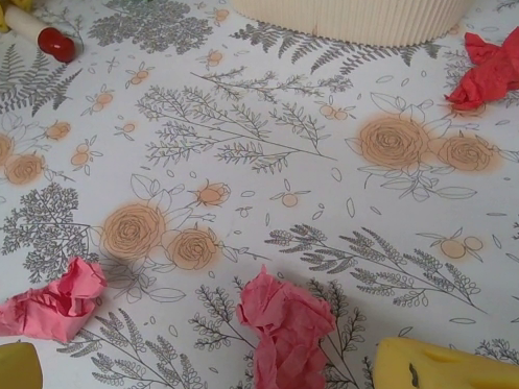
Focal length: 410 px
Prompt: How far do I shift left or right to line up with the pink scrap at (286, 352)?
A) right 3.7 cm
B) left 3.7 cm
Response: A

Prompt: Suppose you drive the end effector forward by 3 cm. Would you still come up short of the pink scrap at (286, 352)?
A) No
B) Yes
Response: B

